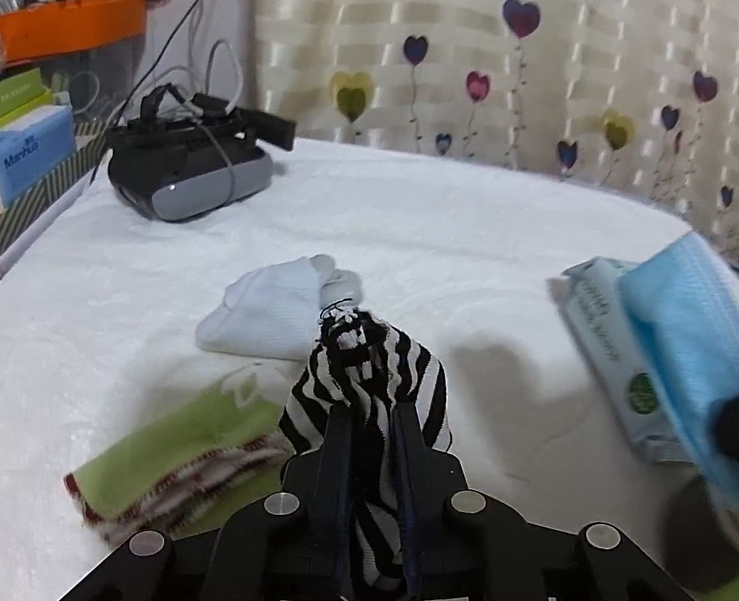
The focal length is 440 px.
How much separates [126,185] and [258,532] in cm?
33.1

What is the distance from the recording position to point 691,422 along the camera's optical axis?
100mm

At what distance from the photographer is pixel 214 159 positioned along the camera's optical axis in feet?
1.079

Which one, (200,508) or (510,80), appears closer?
(200,508)

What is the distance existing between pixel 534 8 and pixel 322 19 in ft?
1.068

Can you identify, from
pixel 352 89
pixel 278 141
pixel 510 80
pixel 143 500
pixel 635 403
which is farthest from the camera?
pixel 510 80

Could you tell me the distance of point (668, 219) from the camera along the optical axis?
0.494m

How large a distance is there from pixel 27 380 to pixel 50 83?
506 mm

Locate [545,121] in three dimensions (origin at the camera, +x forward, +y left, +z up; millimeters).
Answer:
(626, -284, 288)

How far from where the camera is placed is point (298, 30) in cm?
47.2

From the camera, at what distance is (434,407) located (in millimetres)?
127

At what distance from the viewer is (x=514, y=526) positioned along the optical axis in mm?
69

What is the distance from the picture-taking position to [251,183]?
1.207ft

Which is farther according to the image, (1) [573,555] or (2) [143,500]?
(2) [143,500]

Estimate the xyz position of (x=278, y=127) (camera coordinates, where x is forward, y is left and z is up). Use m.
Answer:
(0.364, 0.081, 0.154)

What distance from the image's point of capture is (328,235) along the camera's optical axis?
0.341m

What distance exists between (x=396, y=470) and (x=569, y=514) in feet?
0.471

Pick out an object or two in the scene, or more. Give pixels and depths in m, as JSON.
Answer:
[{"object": "green folded cloth", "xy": [177, 461], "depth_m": 0.146}, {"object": "pale blue sock", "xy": [277, 311], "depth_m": 0.216}, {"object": "black headset", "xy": [187, 168], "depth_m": 0.313}]
